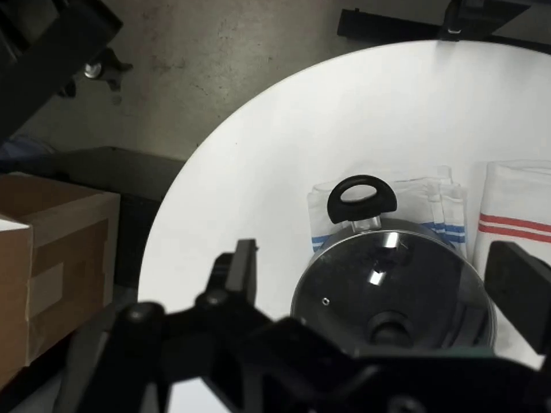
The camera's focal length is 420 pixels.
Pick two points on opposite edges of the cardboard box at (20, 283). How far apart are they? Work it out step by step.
Real span ≈ 39.9 cm
Edge pixels: (20, 175), (20, 367)
Span in the image = 367 − 175 = 192 px
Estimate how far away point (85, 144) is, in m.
1.553
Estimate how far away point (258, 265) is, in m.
0.667
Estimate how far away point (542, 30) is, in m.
1.153
